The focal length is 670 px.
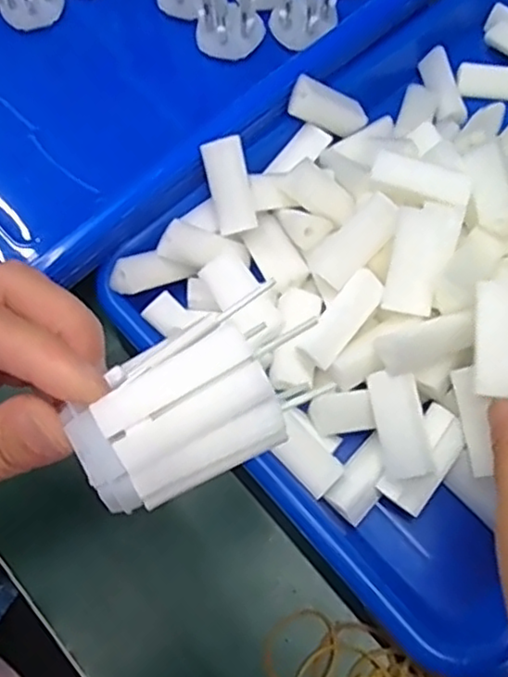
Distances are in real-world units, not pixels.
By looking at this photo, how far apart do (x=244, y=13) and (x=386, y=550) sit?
0.937ft

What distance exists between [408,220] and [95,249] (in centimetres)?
14.6

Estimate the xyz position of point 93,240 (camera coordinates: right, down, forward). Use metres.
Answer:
(-0.076, -0.047, 0.312)

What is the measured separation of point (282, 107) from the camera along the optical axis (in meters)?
0.35

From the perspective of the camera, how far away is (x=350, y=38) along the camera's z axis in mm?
359

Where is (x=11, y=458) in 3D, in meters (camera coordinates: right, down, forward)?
(-0.068, 0.033, 0.186)

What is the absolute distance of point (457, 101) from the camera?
0.37 metres

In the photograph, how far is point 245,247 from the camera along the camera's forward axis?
33.6 cm

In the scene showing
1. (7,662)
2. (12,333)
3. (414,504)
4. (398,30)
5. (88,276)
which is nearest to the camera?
(12,333)

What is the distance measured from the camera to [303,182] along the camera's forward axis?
316 mm

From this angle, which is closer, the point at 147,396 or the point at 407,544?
the point at 147,396

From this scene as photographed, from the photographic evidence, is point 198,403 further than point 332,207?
No

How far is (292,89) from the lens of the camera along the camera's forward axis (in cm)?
34.2

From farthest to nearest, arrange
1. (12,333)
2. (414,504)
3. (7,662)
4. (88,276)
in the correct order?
(7,662) > (88,276) > (414,504) > (12,333)

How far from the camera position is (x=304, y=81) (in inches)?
13.26

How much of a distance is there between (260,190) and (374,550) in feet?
0.58

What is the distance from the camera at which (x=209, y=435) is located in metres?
0.18

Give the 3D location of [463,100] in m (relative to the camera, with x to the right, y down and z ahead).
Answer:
(0.120, -0.137, 0.379)

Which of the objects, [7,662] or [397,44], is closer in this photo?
[397,44]

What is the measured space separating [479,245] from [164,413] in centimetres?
17.8

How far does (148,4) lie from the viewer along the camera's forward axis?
0.40 meters

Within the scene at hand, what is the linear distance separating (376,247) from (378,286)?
0.02m

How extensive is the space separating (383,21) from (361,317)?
7.38 inches
